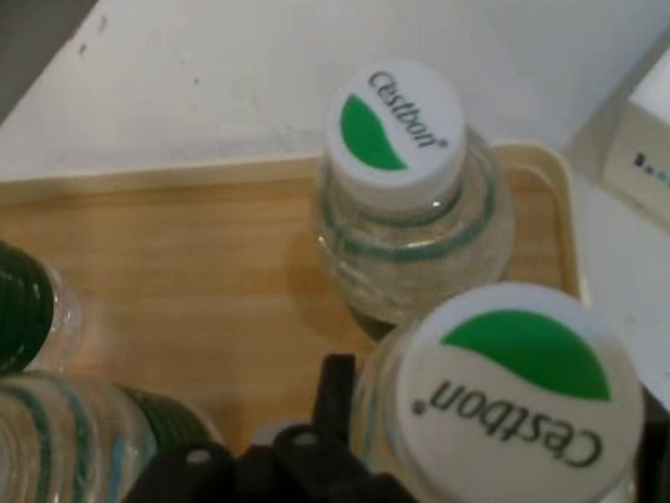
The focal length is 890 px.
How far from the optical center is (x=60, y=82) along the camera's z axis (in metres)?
0.442

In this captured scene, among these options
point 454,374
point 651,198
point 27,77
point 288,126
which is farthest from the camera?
point 27,77

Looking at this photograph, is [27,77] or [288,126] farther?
[27,77]

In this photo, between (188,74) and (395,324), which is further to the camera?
(188,74)

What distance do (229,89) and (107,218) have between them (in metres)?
0.084

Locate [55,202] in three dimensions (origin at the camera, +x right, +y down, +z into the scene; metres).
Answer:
(-0.130, -0.023, 0.413)

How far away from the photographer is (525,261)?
0.372 m

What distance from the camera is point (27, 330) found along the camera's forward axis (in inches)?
13.86

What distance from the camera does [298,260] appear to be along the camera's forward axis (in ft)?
1.277

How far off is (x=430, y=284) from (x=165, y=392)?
0.177m

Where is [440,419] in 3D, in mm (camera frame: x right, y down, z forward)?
(17, 28, 148)

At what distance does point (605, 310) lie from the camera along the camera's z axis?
36.5 centimetres

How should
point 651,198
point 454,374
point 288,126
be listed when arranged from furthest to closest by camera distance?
point 288,126
point 651,198
point 454,374

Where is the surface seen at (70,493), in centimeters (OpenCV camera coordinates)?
(-6.9, 6.3, 23.4)

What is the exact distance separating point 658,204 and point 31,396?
246mm

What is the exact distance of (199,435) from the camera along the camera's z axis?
1.064 feet

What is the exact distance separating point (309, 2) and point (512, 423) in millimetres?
322

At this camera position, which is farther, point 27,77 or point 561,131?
point 27,77

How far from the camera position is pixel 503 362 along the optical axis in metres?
0.153

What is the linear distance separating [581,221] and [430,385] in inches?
9.58

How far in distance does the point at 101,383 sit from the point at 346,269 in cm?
8.7

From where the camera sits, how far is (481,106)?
400 millimetres

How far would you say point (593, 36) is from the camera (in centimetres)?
40.1
